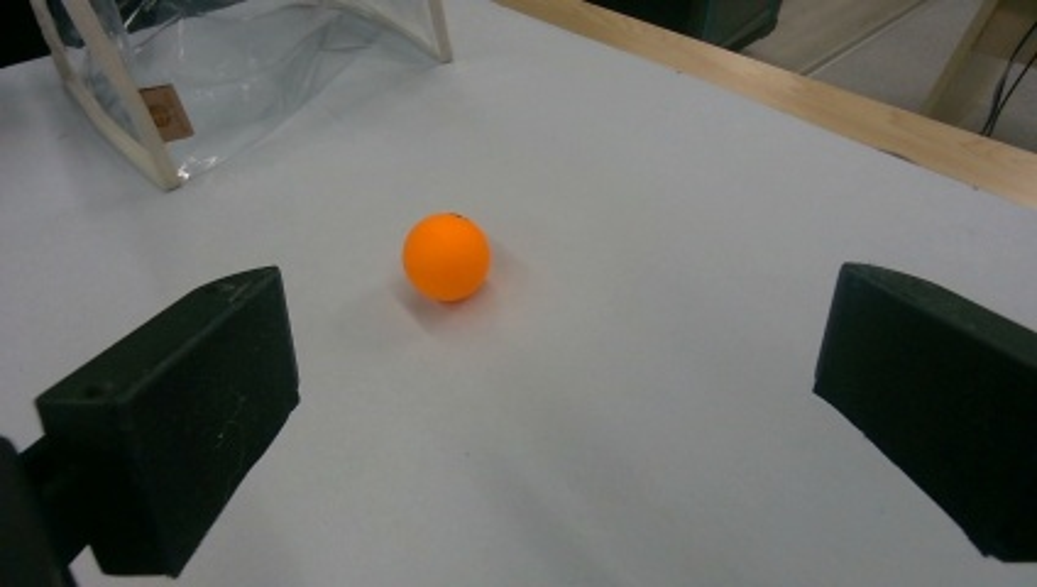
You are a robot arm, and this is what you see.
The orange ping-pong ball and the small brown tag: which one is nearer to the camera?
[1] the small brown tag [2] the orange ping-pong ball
[2]
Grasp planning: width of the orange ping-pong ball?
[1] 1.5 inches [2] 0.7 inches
[1]
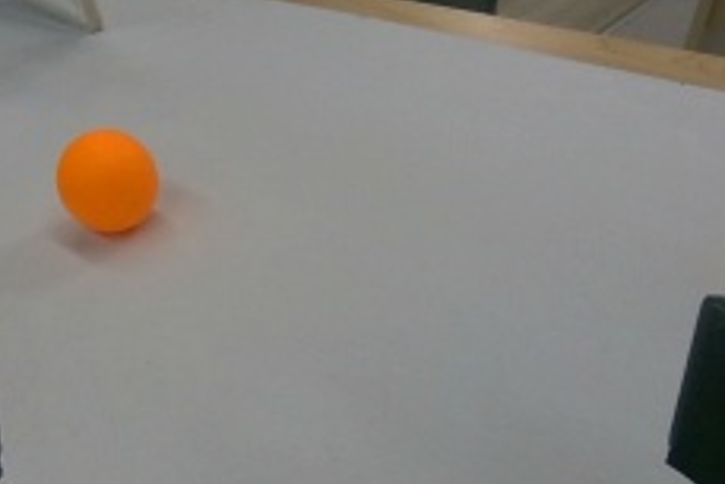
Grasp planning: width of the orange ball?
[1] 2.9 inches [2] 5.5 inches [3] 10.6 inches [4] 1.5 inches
[4]
